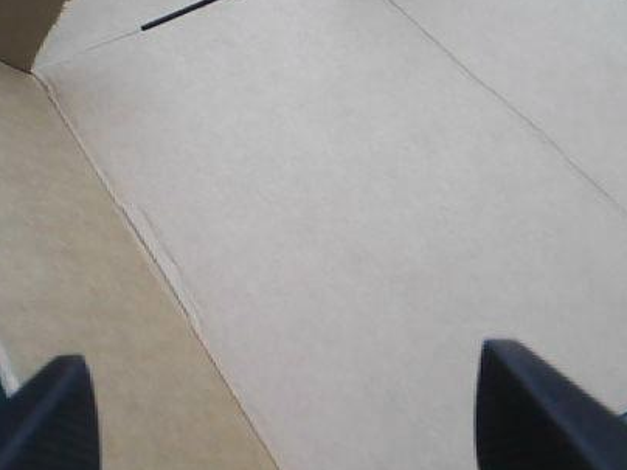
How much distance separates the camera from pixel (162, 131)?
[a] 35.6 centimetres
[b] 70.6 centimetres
a
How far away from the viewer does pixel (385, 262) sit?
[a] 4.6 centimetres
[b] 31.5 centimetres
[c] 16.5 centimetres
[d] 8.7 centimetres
b
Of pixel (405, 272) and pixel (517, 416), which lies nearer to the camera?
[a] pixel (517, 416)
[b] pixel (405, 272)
a
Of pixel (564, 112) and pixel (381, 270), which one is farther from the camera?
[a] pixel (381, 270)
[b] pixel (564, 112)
b
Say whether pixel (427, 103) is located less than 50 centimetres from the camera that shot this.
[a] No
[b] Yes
b
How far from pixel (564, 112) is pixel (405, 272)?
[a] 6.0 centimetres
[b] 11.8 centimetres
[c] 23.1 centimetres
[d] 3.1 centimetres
b
